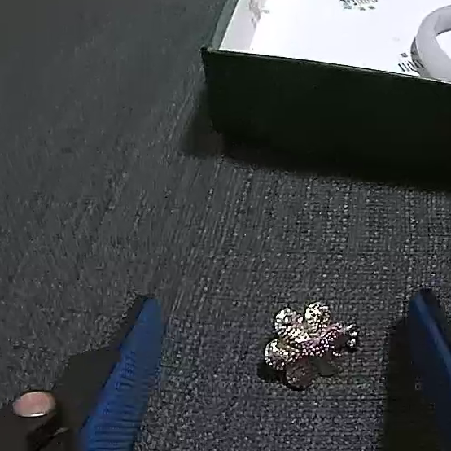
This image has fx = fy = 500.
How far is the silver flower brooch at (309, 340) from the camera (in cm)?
11.9
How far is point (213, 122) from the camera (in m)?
0.162
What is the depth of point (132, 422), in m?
0.087
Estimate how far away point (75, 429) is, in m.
0.069
